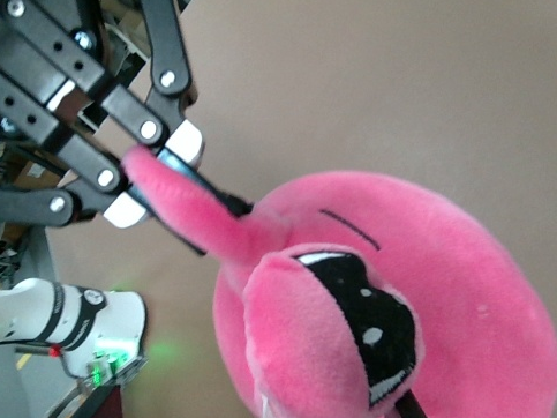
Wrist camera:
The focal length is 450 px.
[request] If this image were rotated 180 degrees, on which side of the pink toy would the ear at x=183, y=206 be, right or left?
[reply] Right
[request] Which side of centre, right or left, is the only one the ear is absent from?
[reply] Right
